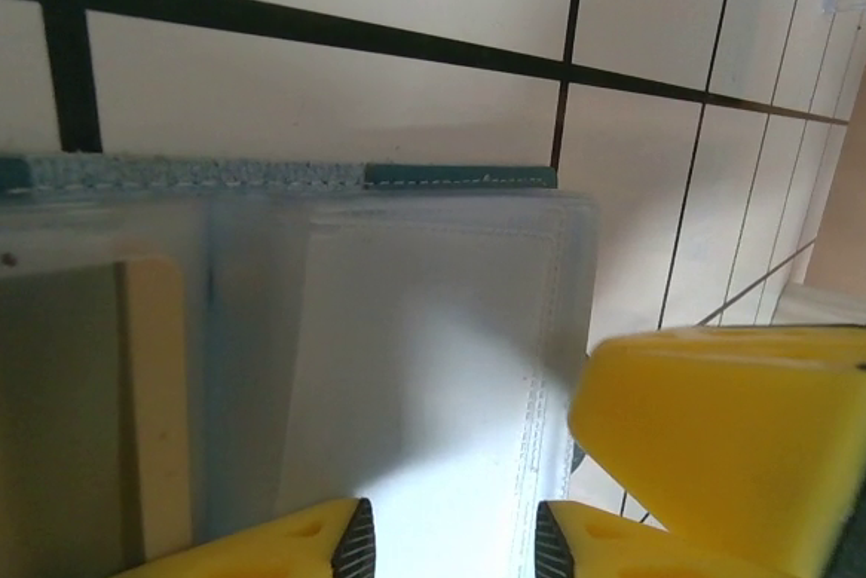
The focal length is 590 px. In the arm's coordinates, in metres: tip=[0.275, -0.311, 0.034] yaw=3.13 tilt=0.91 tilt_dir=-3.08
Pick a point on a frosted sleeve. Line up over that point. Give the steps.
Frosted sleeve: pixel (421, 326)
Spot straight below the gripper: (397, 494)
Gap right in the picture: about 0.008 m
Gap up in the picture: about 0.029 m
Picture right, in the arm's axes = (cos(yaw), sin(yaw)) = (cos(3.13), sin(3.13)) = (-1.000, 0.012)
Picture up, in the arm's axes = (-sin(yaw), cos(yaw)) = (-0.012, -1.000)
Move = gap right * picture right + gap up * picture up = 0.008 * (-1.000, 0.012) + 0.029 * (-0.012, -1.000) = (-0.008, -0.029) m
Target = tip + move = (0.275, -0.311) + (-0.008, -0.029) = (0.267, -0.340) m
Length of the move = sqrt((-0.008)^2 + (-0.029)^2) = 0.030 m
Lined up to begin with (within 0.02 m)? 0.030 >= 0.02, so no
